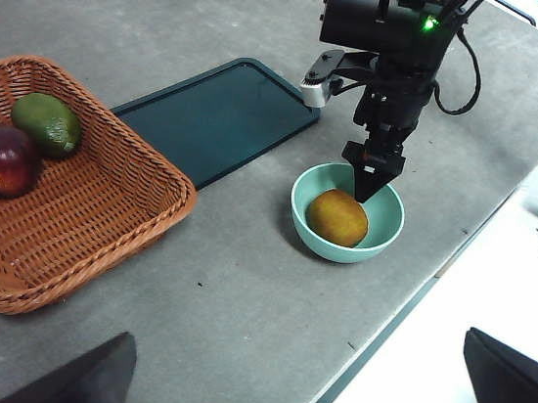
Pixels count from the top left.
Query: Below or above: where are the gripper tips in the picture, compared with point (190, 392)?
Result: The gripper tips appear above point (190, 392) in the picture.
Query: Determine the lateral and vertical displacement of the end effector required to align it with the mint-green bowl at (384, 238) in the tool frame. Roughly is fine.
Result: The gripper should go 9 cm right and 9 cm down.
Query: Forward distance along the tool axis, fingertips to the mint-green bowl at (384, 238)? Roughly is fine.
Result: 33 cm.
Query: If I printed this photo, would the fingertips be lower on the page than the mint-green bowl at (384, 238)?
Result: Yes.
